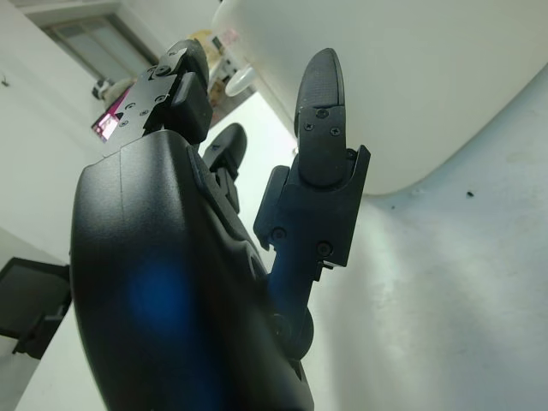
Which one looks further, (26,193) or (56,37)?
(56,37)

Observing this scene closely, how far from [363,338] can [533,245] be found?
0.312ft

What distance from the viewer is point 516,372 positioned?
96 mm

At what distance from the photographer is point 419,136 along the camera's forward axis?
0.160 m

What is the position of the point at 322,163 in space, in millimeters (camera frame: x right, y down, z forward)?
(17, -11, 79)

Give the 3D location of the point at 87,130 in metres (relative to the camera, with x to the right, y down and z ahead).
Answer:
(-1.746, -0.663, 2.462)

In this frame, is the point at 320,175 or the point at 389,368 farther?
the point at 389,368

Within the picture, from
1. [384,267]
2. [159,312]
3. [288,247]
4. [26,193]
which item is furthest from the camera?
[26,193]

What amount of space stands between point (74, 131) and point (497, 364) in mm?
3017

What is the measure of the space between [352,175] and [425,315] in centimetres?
10.0

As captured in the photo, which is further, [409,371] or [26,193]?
[26,193]

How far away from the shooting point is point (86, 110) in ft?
8.267

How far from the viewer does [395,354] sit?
0.128m

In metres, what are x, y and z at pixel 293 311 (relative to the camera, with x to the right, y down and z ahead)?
(0.008, 0.033, 0.074)

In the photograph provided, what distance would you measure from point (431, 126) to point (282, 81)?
0.097 meters

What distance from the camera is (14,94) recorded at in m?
2.020

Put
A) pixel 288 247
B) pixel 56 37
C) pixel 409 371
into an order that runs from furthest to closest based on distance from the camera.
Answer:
1. pixel 56 37
2. pixel 409 371
3. pixel 288 247

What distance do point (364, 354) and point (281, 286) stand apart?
0.097 metres

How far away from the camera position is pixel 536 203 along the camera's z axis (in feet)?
0.417

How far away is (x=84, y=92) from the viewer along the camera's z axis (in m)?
2.575

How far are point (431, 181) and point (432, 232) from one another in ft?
0.133

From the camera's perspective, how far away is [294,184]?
0.080 metres

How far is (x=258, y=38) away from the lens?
134 mm
